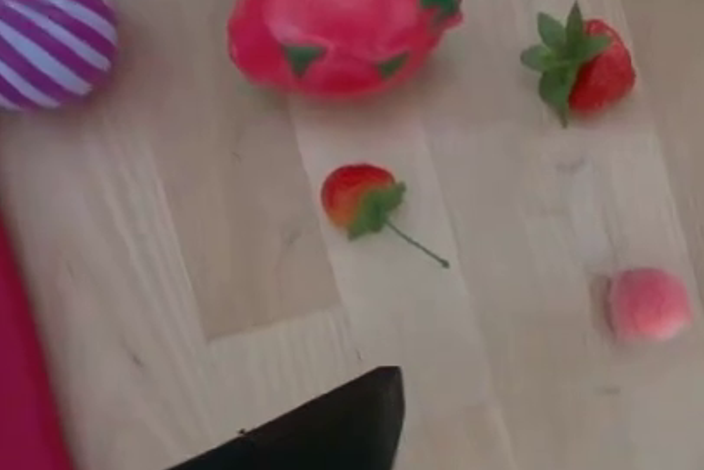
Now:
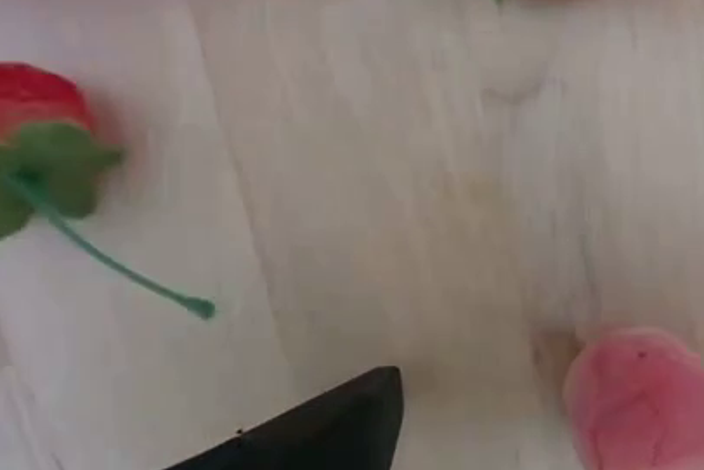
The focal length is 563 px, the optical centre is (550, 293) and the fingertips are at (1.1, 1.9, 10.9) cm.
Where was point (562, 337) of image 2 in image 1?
[602, 278]
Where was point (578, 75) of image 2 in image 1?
[599, 157]
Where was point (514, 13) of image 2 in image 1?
[568, 129]
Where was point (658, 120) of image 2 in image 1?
[637, 176]
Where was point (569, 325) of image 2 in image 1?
[605, 272]
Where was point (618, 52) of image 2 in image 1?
[616, 146]
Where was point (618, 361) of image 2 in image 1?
[634, 277]
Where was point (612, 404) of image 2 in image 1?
[635, 294]
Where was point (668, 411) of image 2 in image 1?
[661, 292]
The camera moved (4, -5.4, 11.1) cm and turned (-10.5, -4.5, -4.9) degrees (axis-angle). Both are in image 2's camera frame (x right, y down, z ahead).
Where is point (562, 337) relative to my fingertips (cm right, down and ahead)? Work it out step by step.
Same point in image 1: (602, 278)
Lens distortion: small
With the camera's turn undone = (602, 278) rotated by (10.5, 4.5, 4.9) degrees = (654, 179)
Shift in y = 179 - 337 = -158 px
Pixels from centre = 179 - 293 = -114 px
Depth = (focal length · move down - pixels from centre · move ahead) / shift = (563 · (-5.4) - (-114) · 11.1) / (-158) = (-3040.2 - (-1265.4)) / (-158) = -1774.8 / (-158) = 11.2 cm
Right of the camera = (x - centre x) · depth / focal length = (562 - 550) · 11.2 / 563 = 0.2 cm
Down from the camera = (y - centre y) · depth / focal length = (337 - 293) · 11.2 / 563 = 0.9 cm
From the fingertips = (right, down, depth) - fingertips = (0.2, 0.9, 11.2) - (1.1, 1.9, 10.9) = (-0.9, -1.0, 0.3) cm
Between the fingers? maybe
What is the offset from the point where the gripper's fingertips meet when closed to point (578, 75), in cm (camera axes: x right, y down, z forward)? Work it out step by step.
Same point in image 1: (599, 157)
Lens distortion: small
With the camera's turn undone = (599, 157) rotated by (10.5, 4.5, 4.9) degrees = (666, 46)
Shift in x = 666 - 578 = 88 px
Pixels from centre = 666 - 550 = 116 px
Depth = (focal length · move right - pixels from centre · move ahead) / shift = (563 · 4 - 116 · 11.1) / 88 = (2252 - 1287.6) / 88 = 964.4 / 88 = 11.0 cm
Right of the camera = (x - centre x) · depth / focal length = (578 - 550) · 11.0 / 563 = 0.5 cm
Down from the camera = (y - centre y) · depth / focal length = (75 - 293) · 11.0 / 563 = -4.3 cm
From the fingertips = (right, down, depth) - fingertips = (0.5, -4.3, 11.0) - (1.1, 1.9, 10.9) = (-0.6, -6.2, 0.1) cm
Between the fingers? no
